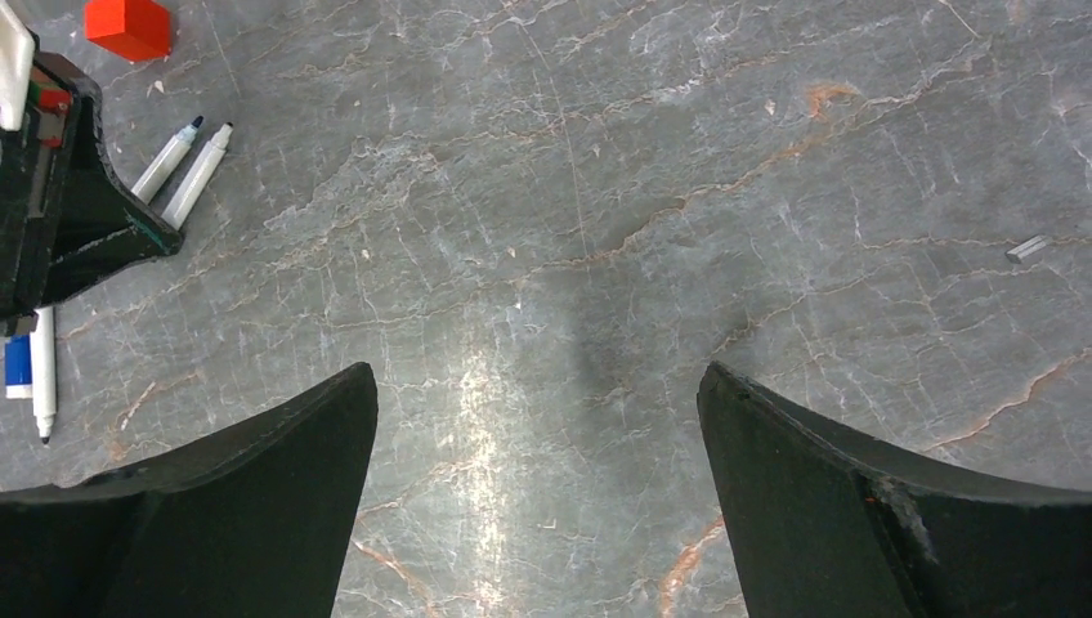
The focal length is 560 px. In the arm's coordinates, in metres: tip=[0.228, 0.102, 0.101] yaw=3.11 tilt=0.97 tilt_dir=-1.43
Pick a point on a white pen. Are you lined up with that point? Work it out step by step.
White pen: pixel (202, 168)
Where the gripper would land if lowered vertically: (590, 362)
Error right in the picture ≈ -0.201 m
Error up in the picture ≈ 0.097 m
Picture right, in the arm's axes = (cos(yaw), sin(yaw)) = (cos(3.11), sin(3.11)) = (-1.000, 0.032)
Picture up, in the arm's axes = (-sin(yaw), cos(yaw)) = (-0.032, -1.000)
Move = error right * picture right + error up * picture up = -0.201 * (-1.000, 0.032) + 0.097 * (-0.032, -1.000) = (0.198, -0.103) m
New position = tip + move = (0.228, 0.102) + (0.198, -0.103) = (0.426, -0.001) m
Distance to move = sqrt(0.198^2 + (-0.103)^2) = 0.223 m
Lined up (within 0.02 m)? 0.223 >= 0.02, so no
